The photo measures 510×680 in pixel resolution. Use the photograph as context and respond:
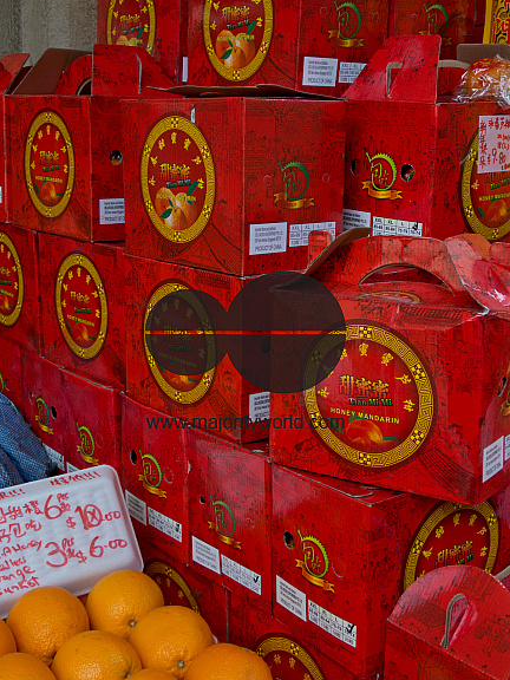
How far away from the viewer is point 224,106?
1340 mm

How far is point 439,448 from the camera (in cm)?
113

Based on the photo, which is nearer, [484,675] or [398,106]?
[484,675]

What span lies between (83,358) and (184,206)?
565mm

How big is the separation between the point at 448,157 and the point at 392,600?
743 mm

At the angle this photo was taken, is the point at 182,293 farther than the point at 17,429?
No

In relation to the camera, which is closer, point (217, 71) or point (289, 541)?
point (289, 541)

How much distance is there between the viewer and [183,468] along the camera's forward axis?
157 cm

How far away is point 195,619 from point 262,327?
0.48 metres

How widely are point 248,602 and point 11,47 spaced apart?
2.49 metres

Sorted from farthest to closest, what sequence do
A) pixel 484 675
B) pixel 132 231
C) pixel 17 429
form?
pixel 17 429, pixel 132 231, pixel 484 675

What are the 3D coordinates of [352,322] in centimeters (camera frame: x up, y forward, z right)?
(2, 120, 14)

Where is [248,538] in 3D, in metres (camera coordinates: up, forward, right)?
(-0.35, 1.44, -0.01)

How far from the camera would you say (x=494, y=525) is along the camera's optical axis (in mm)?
1382

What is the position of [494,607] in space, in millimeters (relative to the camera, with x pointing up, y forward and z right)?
(-358, 1102, 320)

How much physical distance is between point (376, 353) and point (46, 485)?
2.34ft

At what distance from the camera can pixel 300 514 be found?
4.28ft

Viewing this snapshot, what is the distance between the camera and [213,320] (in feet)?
4.69

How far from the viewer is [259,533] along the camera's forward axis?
1.41m

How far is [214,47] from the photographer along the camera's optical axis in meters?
1.75

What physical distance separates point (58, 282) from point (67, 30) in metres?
1.49

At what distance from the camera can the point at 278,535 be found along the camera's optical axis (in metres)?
1.36

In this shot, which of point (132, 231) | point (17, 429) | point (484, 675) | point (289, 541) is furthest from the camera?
point (17, 429)
